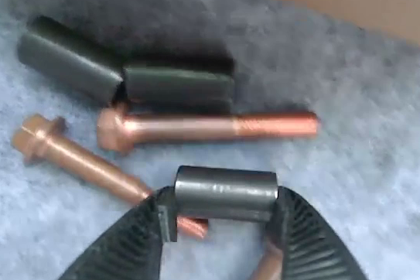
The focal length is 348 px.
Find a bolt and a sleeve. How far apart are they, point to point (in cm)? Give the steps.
Bolt: at (210, 127), depth ~ 12.0 cm
Sleeve: at (224, 190), depth ~ 11.3 cm
Difference across the image ~ 2.1 cm
Depth difference = 12.0 - 11.3 = 0.7 cm
Distance = sqrt(difference across the image**2 + depth difference**2) = sqrt(2.1**2 + 0.7**2) = 2.2 cm
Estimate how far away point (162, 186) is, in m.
0.139
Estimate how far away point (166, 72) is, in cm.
11.3
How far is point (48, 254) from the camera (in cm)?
14.5
